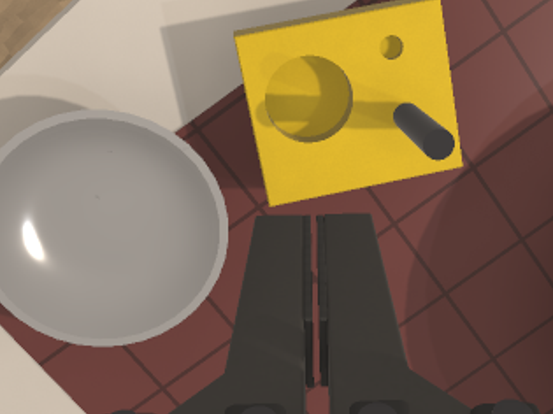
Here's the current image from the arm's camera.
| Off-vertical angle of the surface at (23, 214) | 50 degrees |
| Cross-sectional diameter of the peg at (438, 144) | 0.9 cm |
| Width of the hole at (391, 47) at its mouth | 0.8 cm |
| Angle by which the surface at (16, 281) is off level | 59 degrees |
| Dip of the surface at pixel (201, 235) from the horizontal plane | 49 degrees |
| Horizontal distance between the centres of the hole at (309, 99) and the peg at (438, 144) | 3.4 cm |
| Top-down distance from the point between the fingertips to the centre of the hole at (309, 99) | 1.2 cm |
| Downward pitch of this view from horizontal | 71 degrees |
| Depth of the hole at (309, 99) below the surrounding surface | 0.9 cm |
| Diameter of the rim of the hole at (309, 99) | 3.0 cm |
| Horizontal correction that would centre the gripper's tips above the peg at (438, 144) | 4.6 cm |
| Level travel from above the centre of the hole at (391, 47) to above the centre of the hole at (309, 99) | 3.3 cm |
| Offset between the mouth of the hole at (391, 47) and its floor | 0.4 cm |
